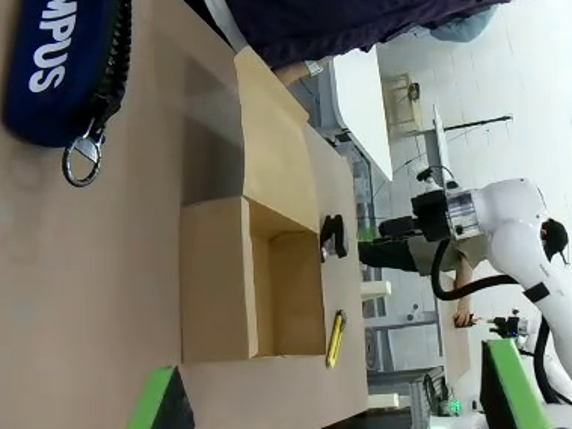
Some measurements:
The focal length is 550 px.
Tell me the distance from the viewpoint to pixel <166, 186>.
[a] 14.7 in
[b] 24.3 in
[b]
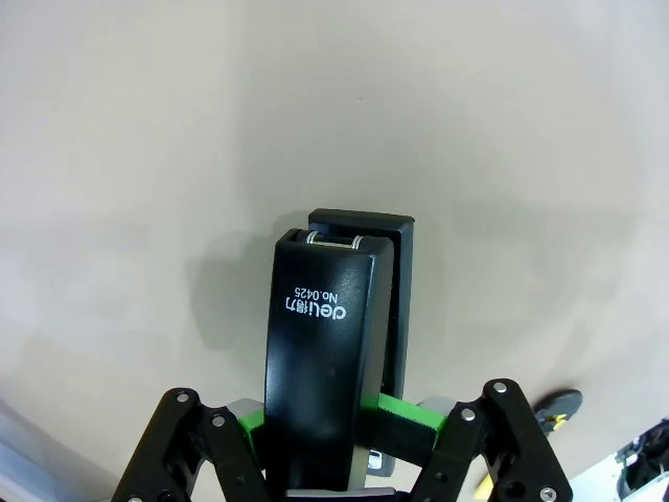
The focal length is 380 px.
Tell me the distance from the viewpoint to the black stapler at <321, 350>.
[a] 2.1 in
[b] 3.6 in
[b]
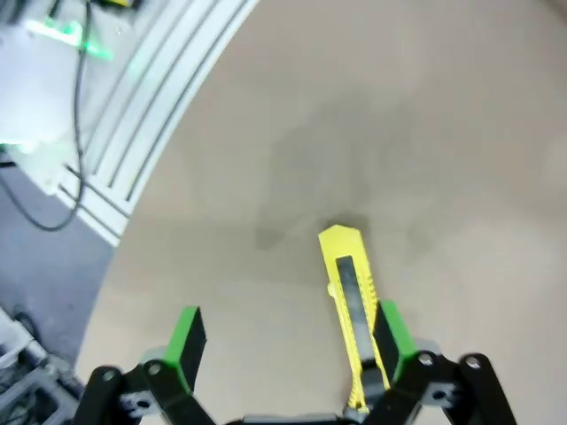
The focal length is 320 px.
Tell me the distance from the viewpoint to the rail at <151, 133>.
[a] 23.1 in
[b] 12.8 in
[b]
